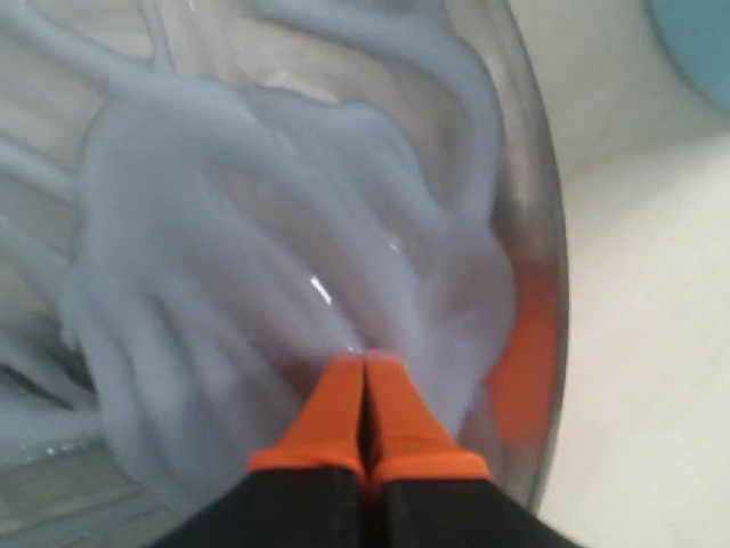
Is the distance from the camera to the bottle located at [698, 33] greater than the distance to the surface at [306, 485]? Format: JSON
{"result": true}

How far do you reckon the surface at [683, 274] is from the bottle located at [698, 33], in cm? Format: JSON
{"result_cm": 6.2}

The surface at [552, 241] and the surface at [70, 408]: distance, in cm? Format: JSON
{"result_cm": 10.9}

